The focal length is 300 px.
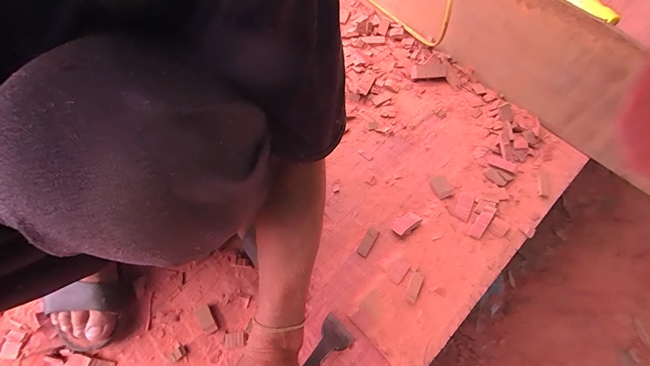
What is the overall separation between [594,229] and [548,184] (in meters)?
1.471

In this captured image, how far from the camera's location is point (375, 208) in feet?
1.799

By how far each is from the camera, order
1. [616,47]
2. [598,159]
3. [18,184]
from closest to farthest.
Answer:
1. [18,184]
2. [616,47]
3. [598,159]

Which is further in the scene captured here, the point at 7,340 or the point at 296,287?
the point at 7,340

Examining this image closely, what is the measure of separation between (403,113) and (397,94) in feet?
0.184

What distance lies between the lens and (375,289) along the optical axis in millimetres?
478

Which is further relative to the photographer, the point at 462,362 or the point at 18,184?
the point at 462,362

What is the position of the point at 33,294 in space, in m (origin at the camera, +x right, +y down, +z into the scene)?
(-0.288, 0.110, 0.299)

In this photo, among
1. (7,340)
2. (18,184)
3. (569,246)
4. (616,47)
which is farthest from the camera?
(569,246)

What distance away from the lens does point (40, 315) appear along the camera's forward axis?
44.1 cm

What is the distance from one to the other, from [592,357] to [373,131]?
1.473 metres

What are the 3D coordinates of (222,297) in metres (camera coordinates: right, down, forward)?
(-0.160, 0.180, 0.475)

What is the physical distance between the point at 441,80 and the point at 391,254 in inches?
16.32

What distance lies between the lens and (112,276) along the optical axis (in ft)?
1.469

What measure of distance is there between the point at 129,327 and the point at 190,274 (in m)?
0.108

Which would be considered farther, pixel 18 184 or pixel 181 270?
pixel 181 270

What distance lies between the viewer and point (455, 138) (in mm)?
619

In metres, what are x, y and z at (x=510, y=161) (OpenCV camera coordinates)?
(0.359, -0.040, 0.584)

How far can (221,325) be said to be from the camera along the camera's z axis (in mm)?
458

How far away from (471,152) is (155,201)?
0.599 metres

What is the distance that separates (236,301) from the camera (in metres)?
0.471

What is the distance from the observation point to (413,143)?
611 millimetres

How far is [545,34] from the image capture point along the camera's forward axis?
0.530 meters
